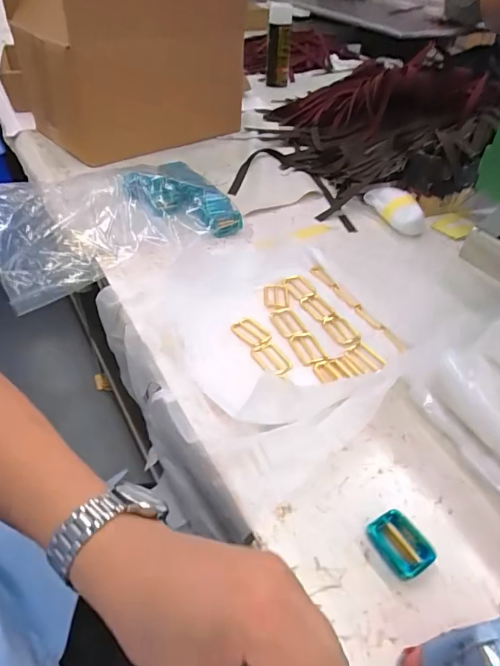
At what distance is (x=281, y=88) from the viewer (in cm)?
130.0

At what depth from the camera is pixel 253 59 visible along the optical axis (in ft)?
4.719

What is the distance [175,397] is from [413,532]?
0.238 m

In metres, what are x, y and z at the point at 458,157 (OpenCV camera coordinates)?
(0.338, -0.285, 0.707)

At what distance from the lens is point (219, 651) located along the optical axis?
0.205m

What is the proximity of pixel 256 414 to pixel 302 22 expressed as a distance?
1.971m

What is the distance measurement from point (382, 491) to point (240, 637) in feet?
0.684

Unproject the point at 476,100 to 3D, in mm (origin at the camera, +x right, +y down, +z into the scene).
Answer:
(455, -469, 876)

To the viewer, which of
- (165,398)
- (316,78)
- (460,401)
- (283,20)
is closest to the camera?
(460,401)

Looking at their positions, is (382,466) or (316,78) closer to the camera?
(382,466)

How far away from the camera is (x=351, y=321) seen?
0.527 m

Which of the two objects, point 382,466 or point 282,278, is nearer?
point 382,466

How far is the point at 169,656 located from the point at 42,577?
6.00 inches

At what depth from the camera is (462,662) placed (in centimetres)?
22.5

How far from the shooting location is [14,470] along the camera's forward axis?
0.297 meters

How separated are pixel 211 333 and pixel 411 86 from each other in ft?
2.471

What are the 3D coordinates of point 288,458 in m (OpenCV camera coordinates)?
(0.032, 0.105, 0.366)

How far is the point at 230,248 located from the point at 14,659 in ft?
1.678

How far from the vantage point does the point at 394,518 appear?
336 mm

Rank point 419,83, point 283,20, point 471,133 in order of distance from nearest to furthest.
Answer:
point 471,133, point 419,83, point 283,20

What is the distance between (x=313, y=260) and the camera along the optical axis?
0.595m

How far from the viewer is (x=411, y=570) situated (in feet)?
1.036
